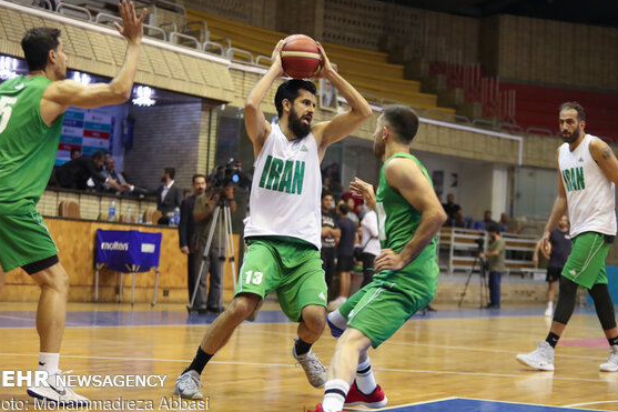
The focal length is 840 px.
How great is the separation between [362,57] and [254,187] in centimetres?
2340

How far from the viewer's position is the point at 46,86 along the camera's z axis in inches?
177

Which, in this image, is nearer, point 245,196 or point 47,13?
point 47,13

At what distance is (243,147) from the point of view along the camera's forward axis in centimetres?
1923

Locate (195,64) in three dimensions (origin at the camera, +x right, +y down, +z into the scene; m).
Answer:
(-2.47, -3.08, 18.27)

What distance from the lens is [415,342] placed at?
965 cm

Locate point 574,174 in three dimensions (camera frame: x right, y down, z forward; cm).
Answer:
(233, -27, 738)

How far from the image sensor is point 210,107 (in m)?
19.2

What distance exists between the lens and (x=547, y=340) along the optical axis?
7.23 meters

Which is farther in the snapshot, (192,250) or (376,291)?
(192,250)

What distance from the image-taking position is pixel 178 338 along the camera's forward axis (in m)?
8.64

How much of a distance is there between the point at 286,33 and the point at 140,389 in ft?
71.0

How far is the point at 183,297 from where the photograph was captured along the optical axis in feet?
51.0

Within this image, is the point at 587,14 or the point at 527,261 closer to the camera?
the point at 527,261

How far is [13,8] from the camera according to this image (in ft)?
50.0

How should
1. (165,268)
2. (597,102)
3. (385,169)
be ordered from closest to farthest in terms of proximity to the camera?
(385,169) < (165,268) < (597,102)

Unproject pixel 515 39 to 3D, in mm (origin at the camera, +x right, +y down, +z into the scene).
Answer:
(7708, -6217, 31314)

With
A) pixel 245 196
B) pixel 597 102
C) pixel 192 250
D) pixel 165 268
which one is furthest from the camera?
pixel 597 102

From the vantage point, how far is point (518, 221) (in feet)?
91.8

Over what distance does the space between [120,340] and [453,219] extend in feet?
57.9

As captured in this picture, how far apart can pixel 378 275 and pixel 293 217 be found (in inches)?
30.0

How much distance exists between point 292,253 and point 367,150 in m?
21.7

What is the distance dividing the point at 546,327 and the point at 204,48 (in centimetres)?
990
